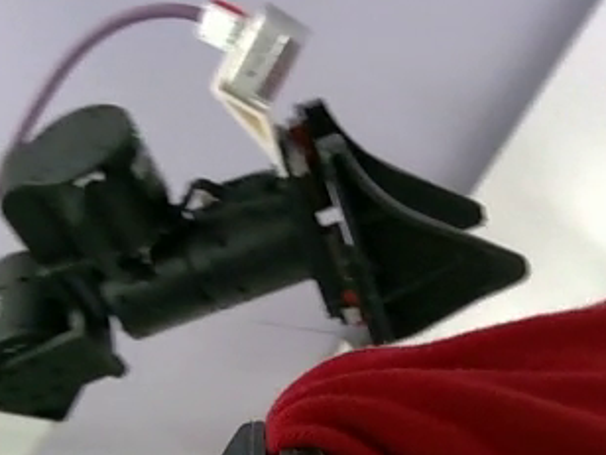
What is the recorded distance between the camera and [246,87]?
0.369 metres

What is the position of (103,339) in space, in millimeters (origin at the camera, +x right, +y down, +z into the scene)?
(-104, 59, 403)

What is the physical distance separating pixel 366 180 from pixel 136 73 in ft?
1.301

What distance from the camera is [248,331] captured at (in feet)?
2.935

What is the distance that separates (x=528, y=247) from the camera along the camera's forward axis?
0.717 m

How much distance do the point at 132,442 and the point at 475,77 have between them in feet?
1.892

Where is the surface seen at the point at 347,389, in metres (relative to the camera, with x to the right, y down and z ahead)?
(0.008, 0.030, 0.144)

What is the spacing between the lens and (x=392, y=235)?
364 millimetres

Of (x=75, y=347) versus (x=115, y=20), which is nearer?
(x=75, y=347)

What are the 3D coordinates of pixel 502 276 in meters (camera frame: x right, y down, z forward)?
(0.097, 0.024, 0.376)

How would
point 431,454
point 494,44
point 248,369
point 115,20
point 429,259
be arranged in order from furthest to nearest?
point 248,369 → point 494,44 → point 115,20 → point 429,259 → point 431,454

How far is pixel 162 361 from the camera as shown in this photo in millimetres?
886

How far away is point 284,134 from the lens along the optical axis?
376 mm

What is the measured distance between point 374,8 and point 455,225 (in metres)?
0.363

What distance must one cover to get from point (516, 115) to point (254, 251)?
0.515 m

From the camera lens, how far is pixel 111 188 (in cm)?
34.9

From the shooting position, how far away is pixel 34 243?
0.368 m

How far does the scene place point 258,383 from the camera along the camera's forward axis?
0.945 metres

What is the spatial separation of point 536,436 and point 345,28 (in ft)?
2.039

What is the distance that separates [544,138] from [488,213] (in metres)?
0.089

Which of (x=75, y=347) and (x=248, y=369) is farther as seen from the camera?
(x=248, y=369)

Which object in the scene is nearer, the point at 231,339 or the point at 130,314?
the point at 130,314

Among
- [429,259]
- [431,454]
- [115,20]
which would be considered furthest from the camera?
[115,20]
